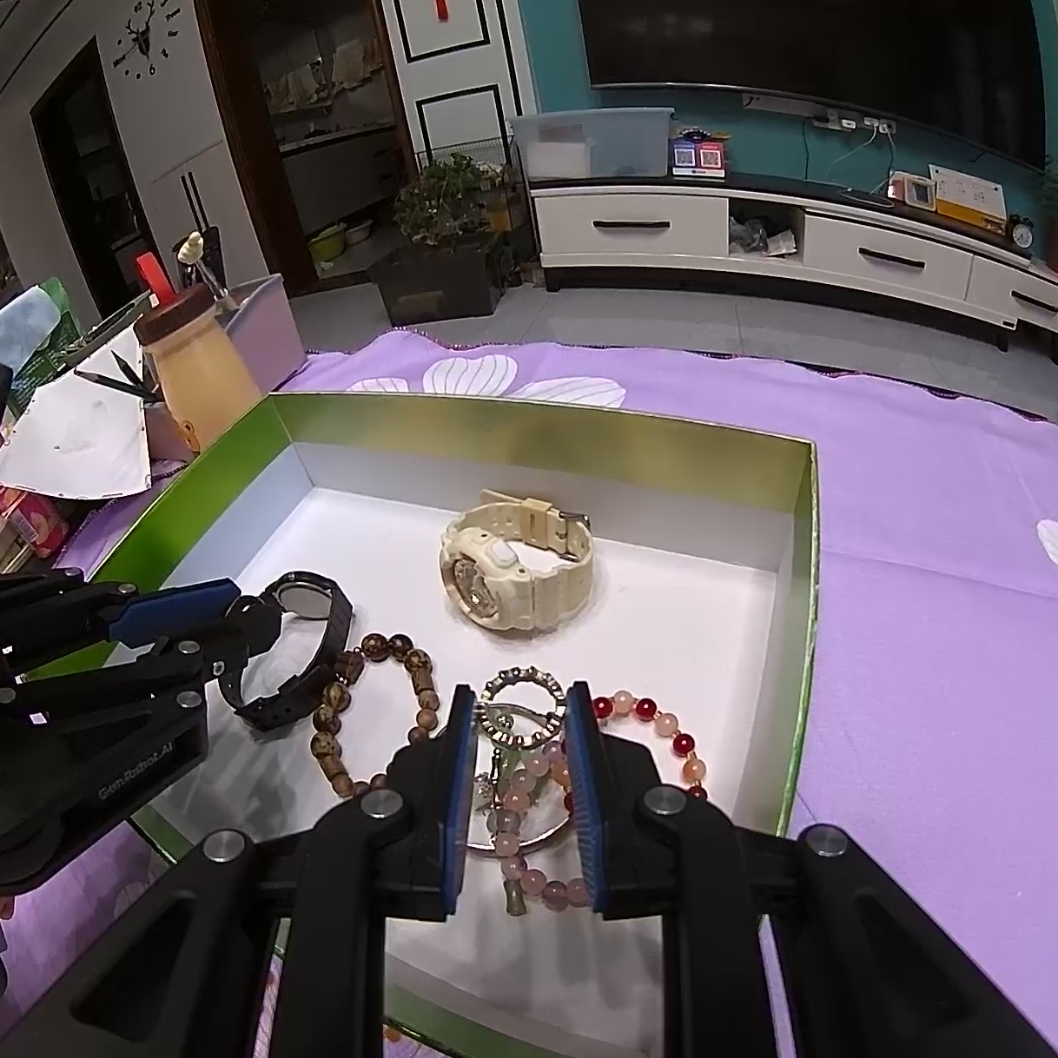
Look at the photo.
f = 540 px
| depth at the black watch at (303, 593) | 23 cm |
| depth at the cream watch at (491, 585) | 20 cm |
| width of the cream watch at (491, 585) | 6 cm |
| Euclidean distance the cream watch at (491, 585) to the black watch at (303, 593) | 9 cm |
